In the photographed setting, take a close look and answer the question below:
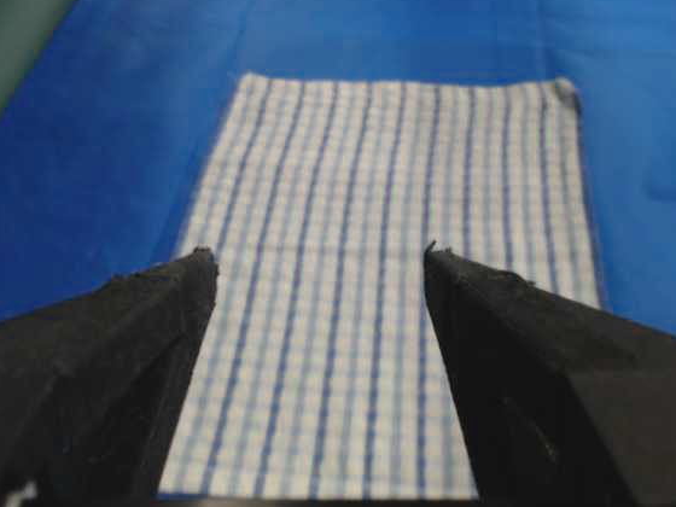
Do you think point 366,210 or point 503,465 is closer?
point 503,465

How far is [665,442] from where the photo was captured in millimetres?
89

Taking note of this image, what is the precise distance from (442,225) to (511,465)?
39.9 cm

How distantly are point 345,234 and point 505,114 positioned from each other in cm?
18.6

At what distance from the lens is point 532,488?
121mm

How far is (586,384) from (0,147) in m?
0.57

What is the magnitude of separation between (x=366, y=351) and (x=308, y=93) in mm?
264

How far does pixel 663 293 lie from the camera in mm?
475

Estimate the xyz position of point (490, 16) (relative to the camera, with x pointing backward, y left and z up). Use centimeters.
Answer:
(-70.4, -14.0, 21.7)

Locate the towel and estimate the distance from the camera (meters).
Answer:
[397, 196], 0.540 meters

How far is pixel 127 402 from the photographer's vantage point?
0.435ft

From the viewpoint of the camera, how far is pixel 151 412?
0.438 feet

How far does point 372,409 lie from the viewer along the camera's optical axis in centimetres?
41.3

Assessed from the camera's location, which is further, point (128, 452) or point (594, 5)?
point (594, 5)

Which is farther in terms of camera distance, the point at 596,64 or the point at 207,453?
the point at 596,64

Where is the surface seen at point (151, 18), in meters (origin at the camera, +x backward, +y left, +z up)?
(-0.700, 0.172, 0.217)

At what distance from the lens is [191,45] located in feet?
2.21

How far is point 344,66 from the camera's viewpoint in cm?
65.0
